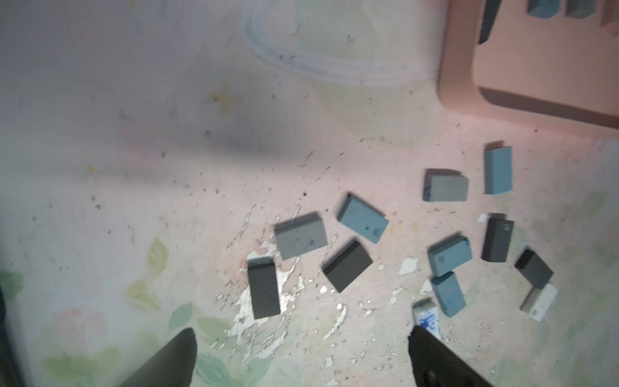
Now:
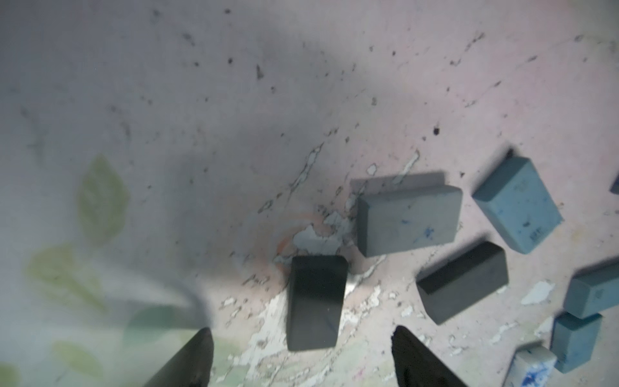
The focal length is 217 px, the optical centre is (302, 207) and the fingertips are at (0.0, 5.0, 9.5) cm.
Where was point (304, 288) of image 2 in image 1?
[252, 282]
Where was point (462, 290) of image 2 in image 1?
[345, 270]
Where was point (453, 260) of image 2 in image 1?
[339, 254]
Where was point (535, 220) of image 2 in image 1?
[371, 225]
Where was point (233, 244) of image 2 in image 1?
[217, 266]
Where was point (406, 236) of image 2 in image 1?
[300, 246]
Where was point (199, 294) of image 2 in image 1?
[204, 295]
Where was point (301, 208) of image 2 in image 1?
[247, 242]
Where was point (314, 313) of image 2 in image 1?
[262, 295]
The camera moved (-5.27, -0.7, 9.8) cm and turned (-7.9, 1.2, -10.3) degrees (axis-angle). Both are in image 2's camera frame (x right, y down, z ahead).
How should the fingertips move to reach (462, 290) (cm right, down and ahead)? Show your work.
Same point in image 1: (345, 270)
Lens distortion: small
Corrected for the turn = (345, 270) rotated by (7.9, -1.2, 10.3) degrees = (330, 245)
Parallax in x = 330 - 462 = -132 px
Pixels from centre = 330 - 302 = 28 px
Depth = (focal length · move right - pixels from centre · move ahead) / parallax = (217 · (-5.27) - 28 · 9.8) / (-132) = (-1143.59 - 274.4) / (-132) = -1417.99 / (-132) = 10.7 cm
Right of the camera ≈ 7.9 cm
Down from the camera ≈ 3.8 cm
Offset = (right, down, depth) - fingertips = (7.9, 3.8, 10.7) - (0.0, 5.0, 9.5) = (7.9, -1.2, 1.2) cm
Between the fingers? no
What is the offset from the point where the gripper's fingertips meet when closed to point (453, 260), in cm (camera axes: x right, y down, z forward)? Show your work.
Same point in image 1: (339, 254)
Lens distortion: small
Corrected for the turn = (339, 254) rotated by (7.9, -1.2, 10.3) degrees = (327, 229)
Parallax in x = 327 - 453 = -126 px
Pixels from centre = 327 - 302 = 25 px
Depth = (focal length · move right - pixels from centre · move ahead) / parallax = (217 · (-5.27) - 25 · 9.8) / (-126) = (-1143.59 - 245) / (-126) = -1388.59 / (-126) = 11.0 cm
Right of the camera ≈ 7.7 cm
Down from the camera ≈ 2.5 cm
Offset = (right, down, depth) - fingertips = (7.7, 2.5, 11.0) - (0.0, 5.0, 9.5) = (7.7, -2.5, 1.5) cm
Between the fingers? no
